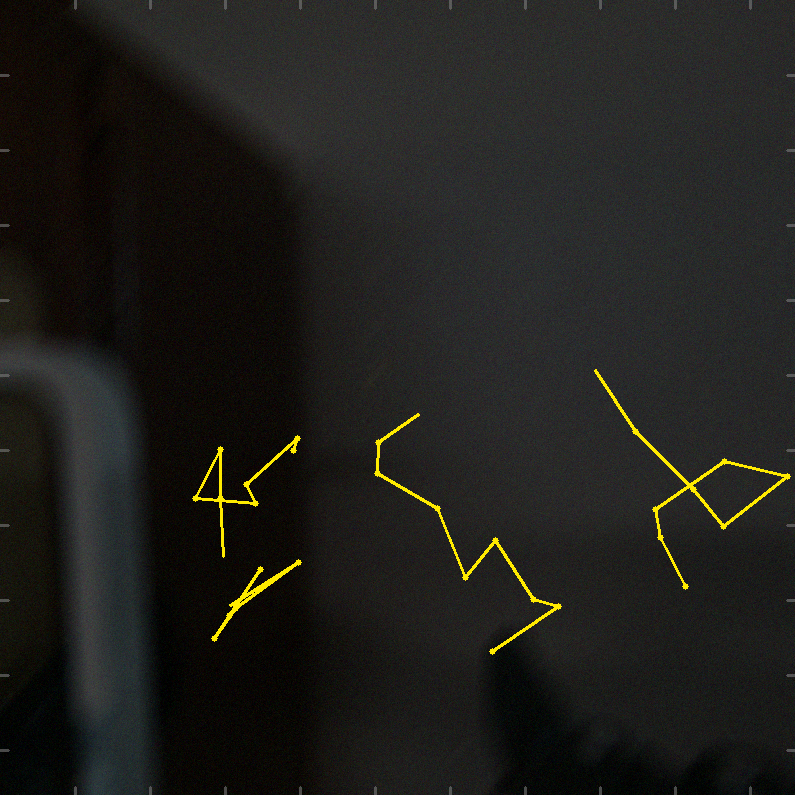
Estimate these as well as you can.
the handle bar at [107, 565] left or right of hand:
Left
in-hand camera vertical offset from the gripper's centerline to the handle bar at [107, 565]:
Up: 0.037 m
